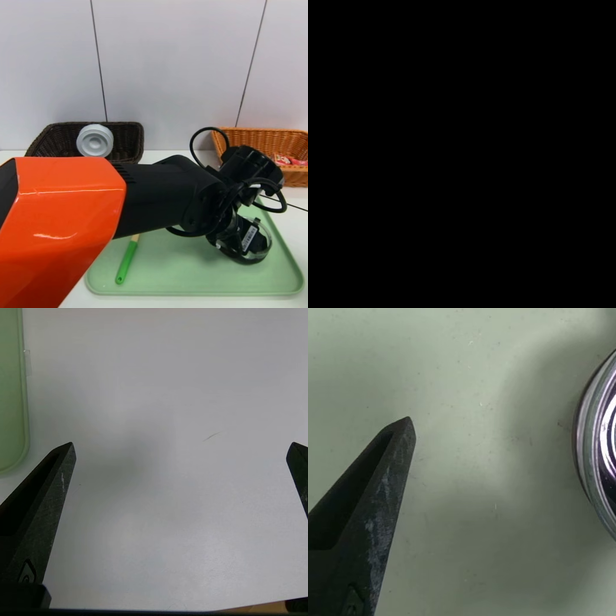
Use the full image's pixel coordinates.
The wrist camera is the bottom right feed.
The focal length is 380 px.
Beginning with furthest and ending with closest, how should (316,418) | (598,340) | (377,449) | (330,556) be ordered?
(316,418), (598,340), (377,449), (330,556)

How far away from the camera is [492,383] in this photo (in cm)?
14.7

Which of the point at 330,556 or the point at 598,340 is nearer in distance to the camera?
the point at 330,556

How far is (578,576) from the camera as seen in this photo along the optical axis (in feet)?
0.487

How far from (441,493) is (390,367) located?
0.175 feet

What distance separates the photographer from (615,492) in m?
0.125

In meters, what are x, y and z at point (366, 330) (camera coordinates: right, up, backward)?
(-0.036, 0.051, -0.155)

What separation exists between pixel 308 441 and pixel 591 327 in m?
0.120

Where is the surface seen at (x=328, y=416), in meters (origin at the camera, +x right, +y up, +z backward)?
(-0.052, 0.018, -0.162)

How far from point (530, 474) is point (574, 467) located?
17 millimetres

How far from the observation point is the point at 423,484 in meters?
0.157

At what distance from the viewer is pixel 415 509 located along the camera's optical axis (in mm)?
158

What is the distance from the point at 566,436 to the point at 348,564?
0.093 m

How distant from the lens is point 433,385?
15.2 centimetres

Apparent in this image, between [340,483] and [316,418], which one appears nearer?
[340,483]

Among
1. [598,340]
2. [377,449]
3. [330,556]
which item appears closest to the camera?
[330,556]

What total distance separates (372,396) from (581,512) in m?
0.094

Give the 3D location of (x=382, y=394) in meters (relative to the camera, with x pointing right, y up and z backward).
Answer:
(-0.030, 0.027, -0.156)

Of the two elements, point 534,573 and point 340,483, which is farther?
point 534,573

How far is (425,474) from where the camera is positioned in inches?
6.15

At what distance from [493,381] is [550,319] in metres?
0.032

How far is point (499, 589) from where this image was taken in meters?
0.155

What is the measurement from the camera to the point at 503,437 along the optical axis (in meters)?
0.149
